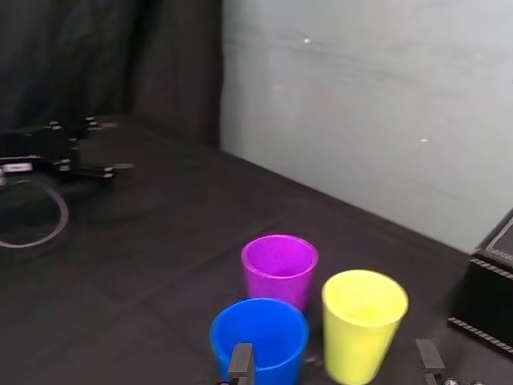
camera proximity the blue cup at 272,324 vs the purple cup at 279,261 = blue cup
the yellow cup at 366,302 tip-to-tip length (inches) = 3.7
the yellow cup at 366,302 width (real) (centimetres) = 5.5
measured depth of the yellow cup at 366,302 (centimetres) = 33.9
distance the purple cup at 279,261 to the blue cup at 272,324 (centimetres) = 9.1
